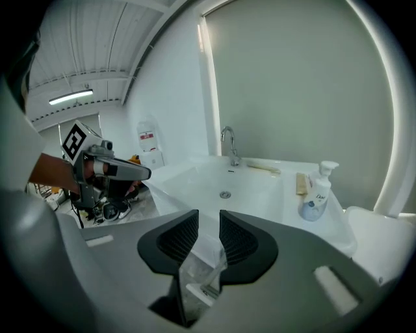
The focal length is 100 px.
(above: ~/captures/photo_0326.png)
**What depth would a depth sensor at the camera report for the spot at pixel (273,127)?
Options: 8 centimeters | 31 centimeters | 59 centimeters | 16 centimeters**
59 centimeters

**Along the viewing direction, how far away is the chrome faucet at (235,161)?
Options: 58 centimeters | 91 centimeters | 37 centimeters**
58 centimeters

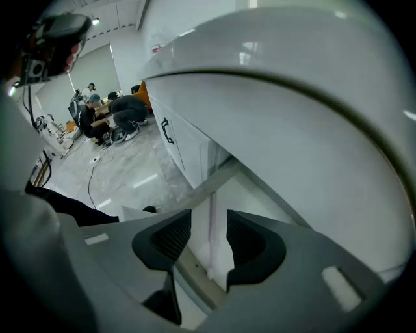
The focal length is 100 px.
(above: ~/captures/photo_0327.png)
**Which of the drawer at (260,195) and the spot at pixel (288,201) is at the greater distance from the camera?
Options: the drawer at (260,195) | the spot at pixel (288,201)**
the drawer at (260,195)

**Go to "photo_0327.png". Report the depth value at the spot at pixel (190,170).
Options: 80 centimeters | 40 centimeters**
40 centimeters

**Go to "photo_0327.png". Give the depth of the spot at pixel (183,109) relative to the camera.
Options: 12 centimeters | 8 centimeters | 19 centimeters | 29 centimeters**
19 centimeters

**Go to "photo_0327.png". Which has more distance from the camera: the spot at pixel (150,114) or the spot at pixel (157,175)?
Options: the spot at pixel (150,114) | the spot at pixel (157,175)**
the spot at pixel (150,114)

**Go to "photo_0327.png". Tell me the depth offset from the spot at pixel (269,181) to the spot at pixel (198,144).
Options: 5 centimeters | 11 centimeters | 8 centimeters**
11 centimeters

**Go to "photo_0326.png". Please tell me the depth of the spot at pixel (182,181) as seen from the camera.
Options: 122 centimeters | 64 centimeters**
64 centimeters

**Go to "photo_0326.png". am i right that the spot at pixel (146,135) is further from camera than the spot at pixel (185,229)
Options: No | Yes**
Yes

